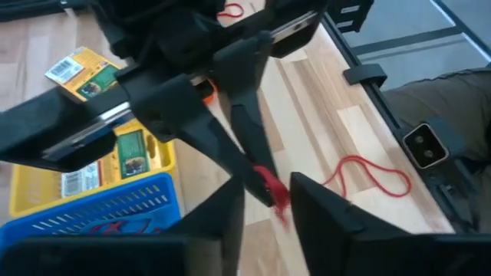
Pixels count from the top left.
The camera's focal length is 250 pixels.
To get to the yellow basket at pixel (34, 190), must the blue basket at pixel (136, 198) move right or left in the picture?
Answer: left
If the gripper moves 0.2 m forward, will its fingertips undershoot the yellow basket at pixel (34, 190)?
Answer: no
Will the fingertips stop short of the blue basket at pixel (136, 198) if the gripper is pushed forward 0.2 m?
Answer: no
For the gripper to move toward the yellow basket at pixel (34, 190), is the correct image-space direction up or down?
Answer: down
